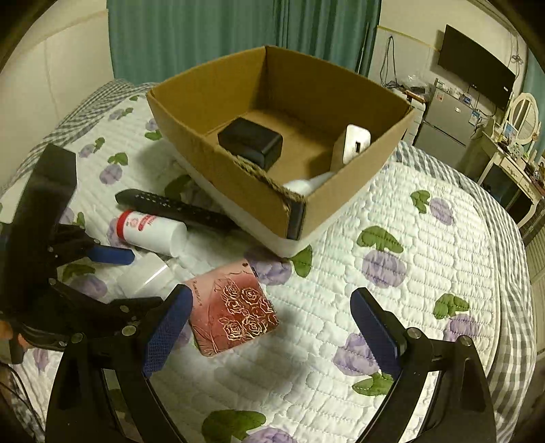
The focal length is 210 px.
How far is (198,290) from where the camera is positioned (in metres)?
0.165

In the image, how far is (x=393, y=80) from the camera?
1.218m

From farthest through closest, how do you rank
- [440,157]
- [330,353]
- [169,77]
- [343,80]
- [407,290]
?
[440,157]
[169,77]
[343,80]
[407,290]
[330,353]

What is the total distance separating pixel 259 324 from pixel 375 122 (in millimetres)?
239

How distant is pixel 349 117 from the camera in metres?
0.220

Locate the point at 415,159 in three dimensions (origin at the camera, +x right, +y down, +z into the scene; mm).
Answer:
(243, -118, 283)

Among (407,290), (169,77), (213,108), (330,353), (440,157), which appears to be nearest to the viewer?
(330,353)

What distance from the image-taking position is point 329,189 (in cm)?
11.3

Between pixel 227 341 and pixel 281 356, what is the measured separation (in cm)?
4.3

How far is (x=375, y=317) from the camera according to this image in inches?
3.08

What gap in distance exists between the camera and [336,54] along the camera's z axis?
1.343 meters

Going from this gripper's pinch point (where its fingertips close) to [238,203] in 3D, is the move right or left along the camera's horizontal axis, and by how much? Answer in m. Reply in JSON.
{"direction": "left", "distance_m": 0.025}

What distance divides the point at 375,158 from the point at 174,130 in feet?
0.545

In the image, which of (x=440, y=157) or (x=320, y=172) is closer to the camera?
(x=320, y=172)

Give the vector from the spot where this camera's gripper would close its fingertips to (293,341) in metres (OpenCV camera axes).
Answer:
(0.016, 0.052, 0.019)

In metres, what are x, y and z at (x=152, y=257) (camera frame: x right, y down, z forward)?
(-0.120, 0.029, 0.185)

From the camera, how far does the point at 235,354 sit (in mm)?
139

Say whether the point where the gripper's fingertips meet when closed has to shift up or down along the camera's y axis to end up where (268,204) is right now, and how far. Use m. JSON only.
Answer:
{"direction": "up", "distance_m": 0.050}

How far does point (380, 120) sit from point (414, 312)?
0.674 ft

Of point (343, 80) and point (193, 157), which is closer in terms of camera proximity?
point (193, 157)

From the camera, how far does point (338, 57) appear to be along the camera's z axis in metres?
1.360

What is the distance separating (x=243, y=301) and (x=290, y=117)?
0.261 meters

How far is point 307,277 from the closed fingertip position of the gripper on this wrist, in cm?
6.1

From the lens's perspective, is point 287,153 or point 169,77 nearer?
point 287,153

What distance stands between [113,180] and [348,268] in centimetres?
32.6

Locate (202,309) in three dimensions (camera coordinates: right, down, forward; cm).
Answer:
(-5.6, 6.5, 15.5)

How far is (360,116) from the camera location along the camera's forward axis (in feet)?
0.683
